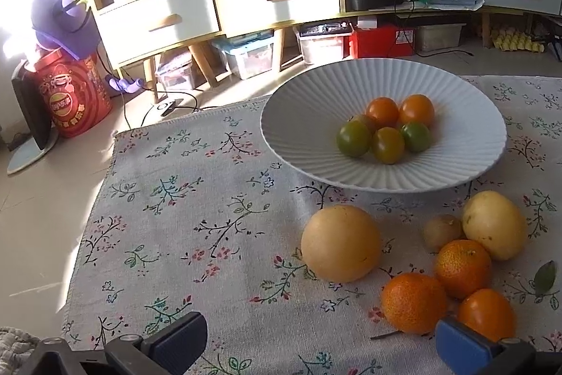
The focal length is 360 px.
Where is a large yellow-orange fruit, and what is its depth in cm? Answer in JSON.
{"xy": [341, 249], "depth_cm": 20.8}
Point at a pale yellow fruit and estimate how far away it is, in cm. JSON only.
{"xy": [495, 225], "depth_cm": 20.3}
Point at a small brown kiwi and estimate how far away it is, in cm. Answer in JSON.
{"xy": [442, 232], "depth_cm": 22.3}
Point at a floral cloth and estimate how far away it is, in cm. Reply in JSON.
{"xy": [179, 214], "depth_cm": 27.3}
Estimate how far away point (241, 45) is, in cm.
103.9
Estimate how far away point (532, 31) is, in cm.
129.8
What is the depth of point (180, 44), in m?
0.941
